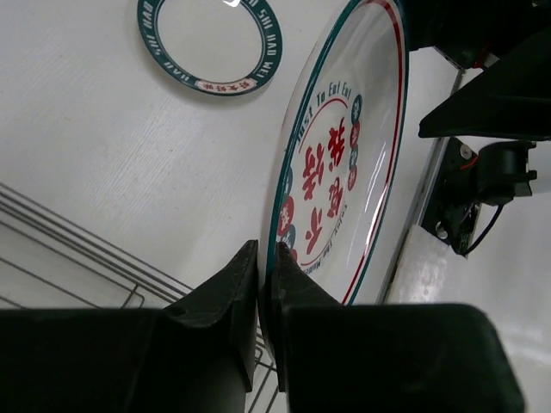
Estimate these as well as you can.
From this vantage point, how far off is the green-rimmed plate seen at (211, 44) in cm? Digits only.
47.1
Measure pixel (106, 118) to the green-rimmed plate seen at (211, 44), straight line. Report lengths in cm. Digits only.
18.0
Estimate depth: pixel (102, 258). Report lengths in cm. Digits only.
38.1
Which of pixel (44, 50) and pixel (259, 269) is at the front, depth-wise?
pixel (259, 269)
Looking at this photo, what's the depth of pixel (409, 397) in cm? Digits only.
3.0
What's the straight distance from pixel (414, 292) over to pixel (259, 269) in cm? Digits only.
49.5
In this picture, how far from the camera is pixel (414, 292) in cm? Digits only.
53.7
